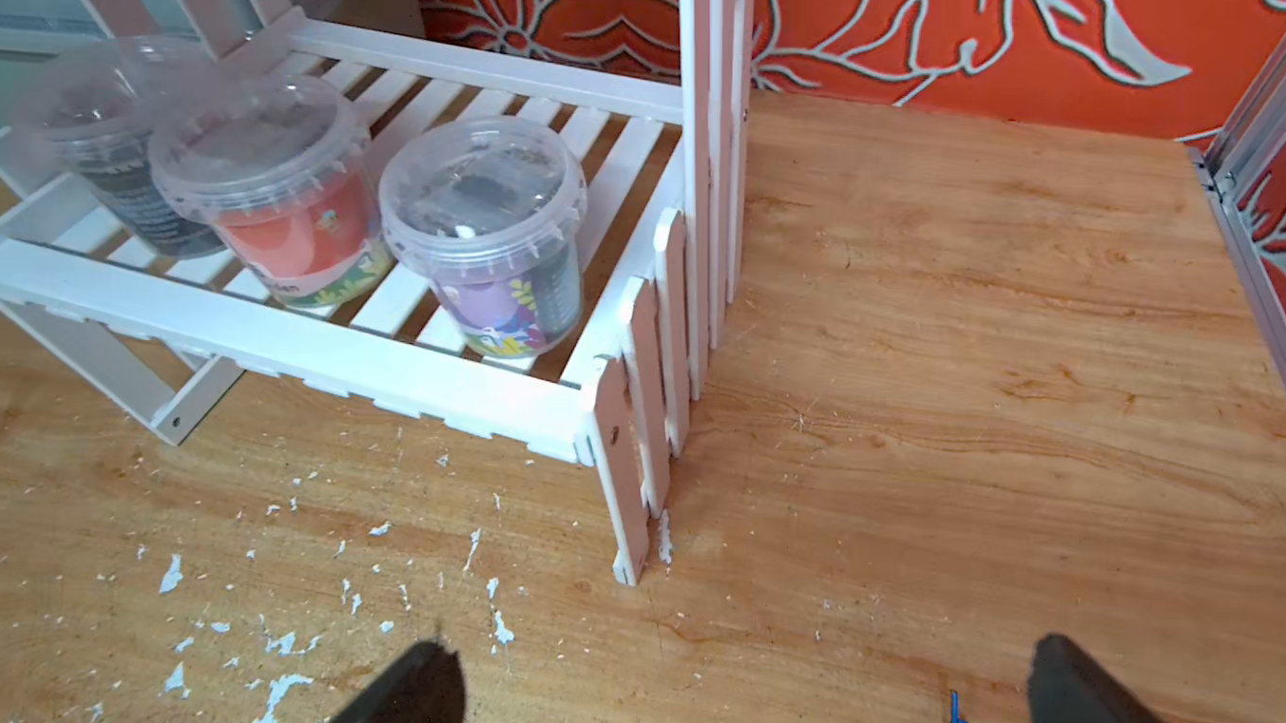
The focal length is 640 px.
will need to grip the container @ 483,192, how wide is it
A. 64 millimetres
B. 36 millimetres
A
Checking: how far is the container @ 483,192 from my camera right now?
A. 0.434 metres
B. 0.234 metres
B
